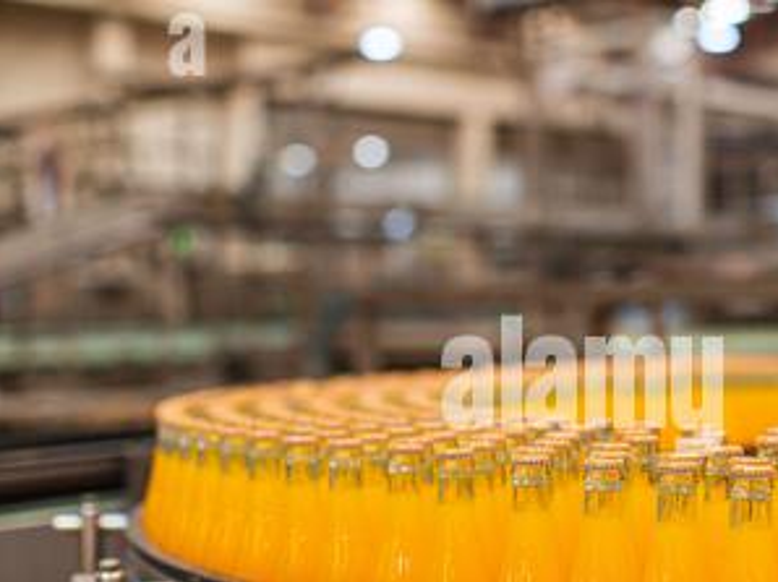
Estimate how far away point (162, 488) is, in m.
2.039
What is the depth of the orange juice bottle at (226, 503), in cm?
175.9
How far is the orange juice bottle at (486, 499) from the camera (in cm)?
147.7
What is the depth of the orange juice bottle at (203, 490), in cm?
183.6
